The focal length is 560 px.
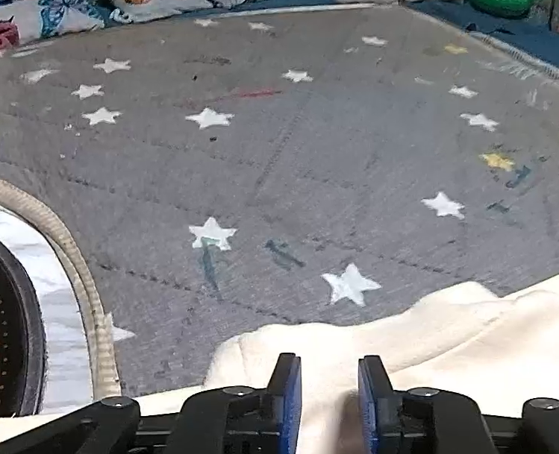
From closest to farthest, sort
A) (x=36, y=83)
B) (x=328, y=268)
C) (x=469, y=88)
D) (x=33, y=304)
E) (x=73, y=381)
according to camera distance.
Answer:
(x=73, y=381), (x=33, y=304), (x=328, y=268), (x=36, y=83), (x=469, y=88)

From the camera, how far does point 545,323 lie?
0.18 meters

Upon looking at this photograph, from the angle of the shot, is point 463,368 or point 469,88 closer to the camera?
point 463,368

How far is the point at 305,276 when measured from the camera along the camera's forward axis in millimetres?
240

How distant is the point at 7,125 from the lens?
332 millimetres

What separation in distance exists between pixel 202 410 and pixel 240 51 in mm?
403

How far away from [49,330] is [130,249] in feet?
0.18

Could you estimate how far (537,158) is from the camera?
349 mm

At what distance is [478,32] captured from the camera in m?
1.65

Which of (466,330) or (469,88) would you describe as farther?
(469,88)

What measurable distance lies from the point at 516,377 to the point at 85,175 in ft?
0.78

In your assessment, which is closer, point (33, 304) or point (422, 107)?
point (33, 304)

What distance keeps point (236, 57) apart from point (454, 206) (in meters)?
0.24

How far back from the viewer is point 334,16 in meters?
0.57

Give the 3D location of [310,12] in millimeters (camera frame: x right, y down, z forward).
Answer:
(31, -236, 578)

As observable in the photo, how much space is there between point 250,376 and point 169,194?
13.6cm

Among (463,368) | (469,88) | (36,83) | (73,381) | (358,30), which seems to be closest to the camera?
(463,368)

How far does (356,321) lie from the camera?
22.0 centimetres

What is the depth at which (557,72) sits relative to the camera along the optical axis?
1.43m

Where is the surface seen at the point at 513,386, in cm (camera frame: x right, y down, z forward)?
(7.6, 5.3, 16.5)

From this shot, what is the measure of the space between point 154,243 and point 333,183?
106 millimetres

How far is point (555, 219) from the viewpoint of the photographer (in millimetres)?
291

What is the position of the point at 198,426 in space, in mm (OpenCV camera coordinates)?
(-14, 34, 90)
